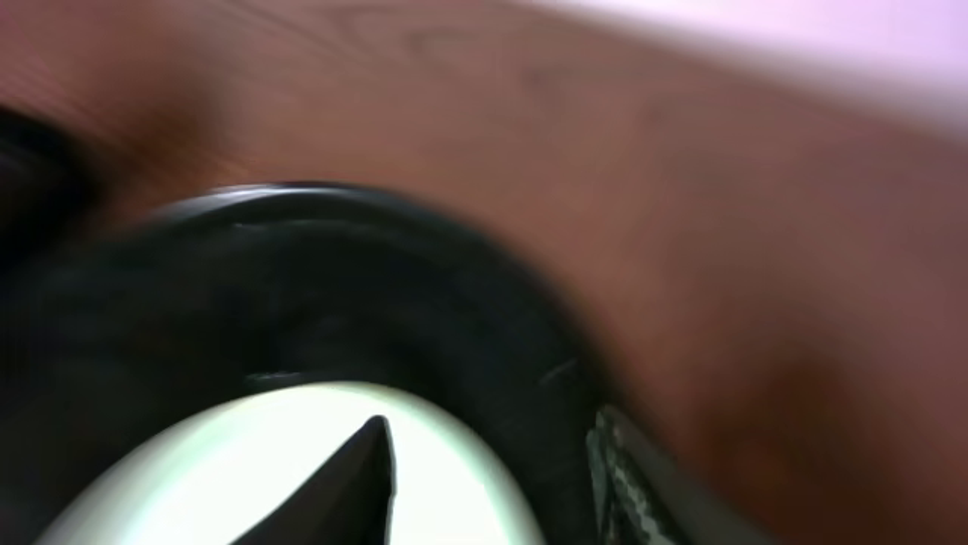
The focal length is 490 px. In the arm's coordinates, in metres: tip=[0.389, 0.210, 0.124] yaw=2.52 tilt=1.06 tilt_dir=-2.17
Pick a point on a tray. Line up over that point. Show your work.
Tray: pixel (304, 288)
Where the gripper would land: below the picture
Gap right in the picture ≈ -0.102 m
Gap up in the picture ≈ 0.124 m
Picture right, in the arm's axes = (cos(yaw), sin(yaw)) = (cos(2.52), sin(2.52)) = (-0.813, 0.582)
Picture up, in the arm's axes = (-sin(yaw), cos(yaw)) = (-0.582, -0.813)
Move = gap right × picture right + gap up × picture up = -0.102 × (-0.813, 0.582) + 0.124 × (-0.582, -0.813) = (0.011, -0.160) m
Target = tip + move = (0.389, 0.210) + (0.011, -0.160) = (0.400, 0.050) m
Distance to move = √(0.011² + (-0.160)²) = 0.160 m
Already lined up (within 0.02 m)? 0.160 ≥ 0.02, so no
